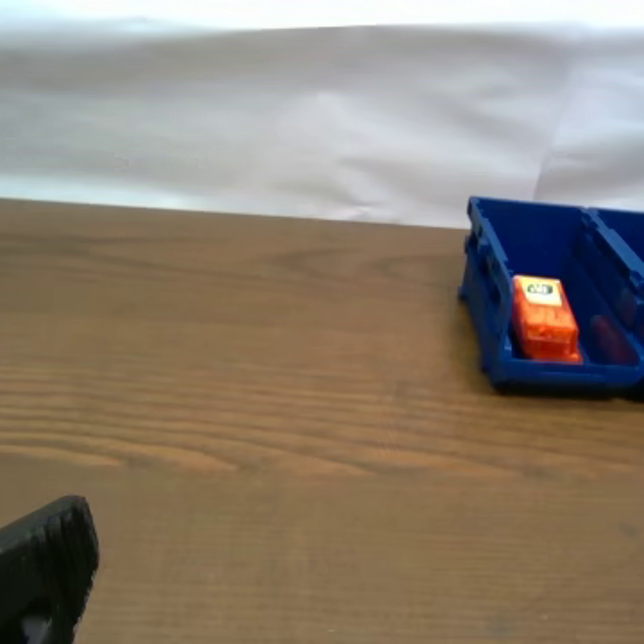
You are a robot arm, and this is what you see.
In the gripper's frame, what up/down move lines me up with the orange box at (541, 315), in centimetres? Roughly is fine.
10 down

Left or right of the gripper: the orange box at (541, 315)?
right

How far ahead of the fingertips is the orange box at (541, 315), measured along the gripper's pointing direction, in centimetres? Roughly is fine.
29

